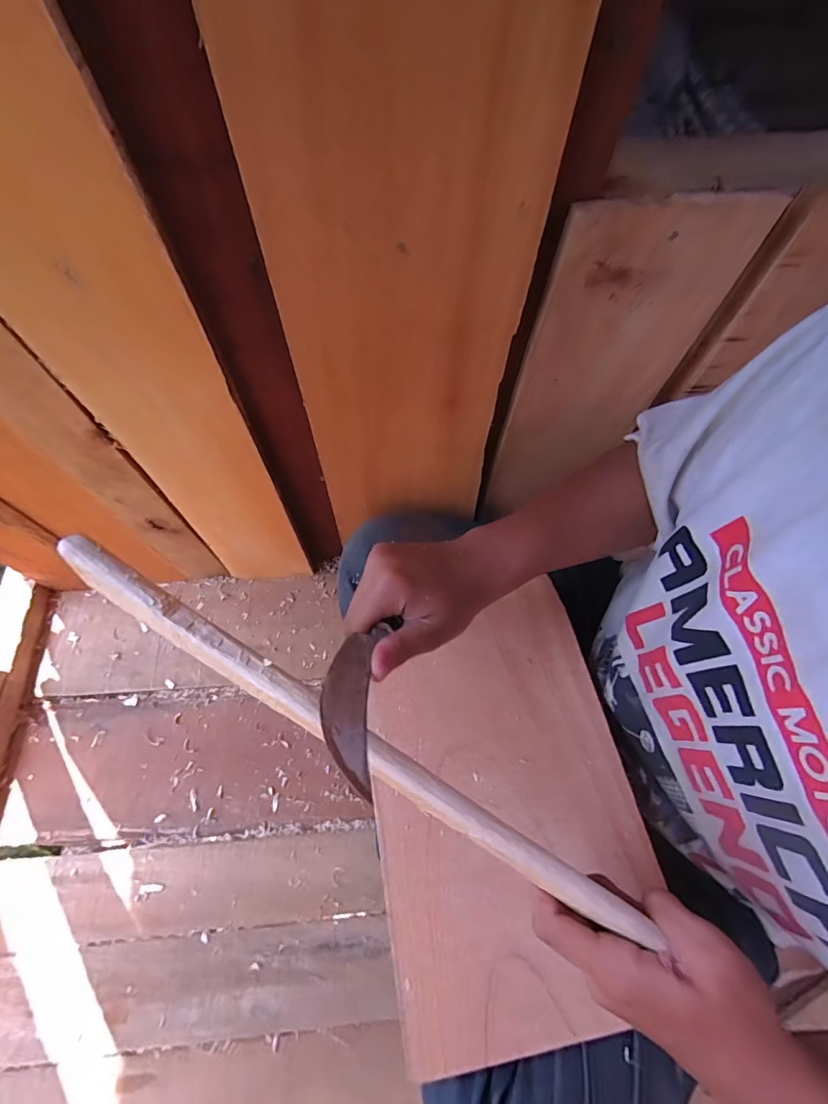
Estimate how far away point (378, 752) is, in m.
0.229
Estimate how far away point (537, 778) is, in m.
0.369
